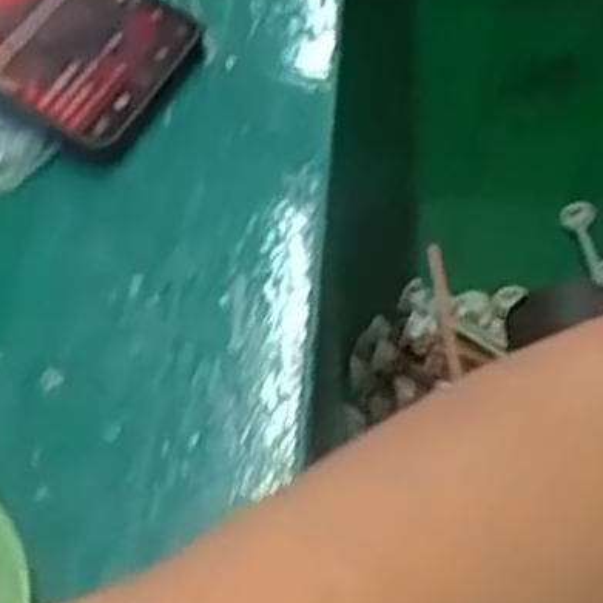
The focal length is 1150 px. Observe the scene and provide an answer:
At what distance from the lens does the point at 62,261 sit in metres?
0.40

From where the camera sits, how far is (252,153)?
41.7 centimetres

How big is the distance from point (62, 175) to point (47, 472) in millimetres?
126

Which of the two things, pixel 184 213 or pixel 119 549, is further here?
pixel 184 213

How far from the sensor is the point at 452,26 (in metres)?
1.15

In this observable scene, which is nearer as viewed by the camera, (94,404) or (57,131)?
(94,404)

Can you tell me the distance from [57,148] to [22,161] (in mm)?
14

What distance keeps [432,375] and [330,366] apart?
15.2 cm

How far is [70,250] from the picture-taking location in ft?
1.32

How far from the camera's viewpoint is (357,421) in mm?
1132

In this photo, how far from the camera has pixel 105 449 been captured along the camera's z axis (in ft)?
1.15

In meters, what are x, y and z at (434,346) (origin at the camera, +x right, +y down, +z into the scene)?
(0.135, 0.046, 1.175)

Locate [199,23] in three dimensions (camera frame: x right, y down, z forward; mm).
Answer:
(-41, -110, 456)

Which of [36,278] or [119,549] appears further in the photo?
[36,278]

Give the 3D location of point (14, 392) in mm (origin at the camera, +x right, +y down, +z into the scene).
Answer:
(-92, 29, 363)

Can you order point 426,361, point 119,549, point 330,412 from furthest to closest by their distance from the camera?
point 426,361 → point 330,412 → point 119,549

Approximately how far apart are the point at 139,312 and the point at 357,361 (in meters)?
0.81

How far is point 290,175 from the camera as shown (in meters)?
0.41

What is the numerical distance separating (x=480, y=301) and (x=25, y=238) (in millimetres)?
893

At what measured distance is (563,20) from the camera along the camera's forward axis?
1.14 meters

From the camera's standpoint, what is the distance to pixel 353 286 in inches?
53.56

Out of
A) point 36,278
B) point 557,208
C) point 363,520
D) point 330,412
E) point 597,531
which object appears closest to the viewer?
point 363,520
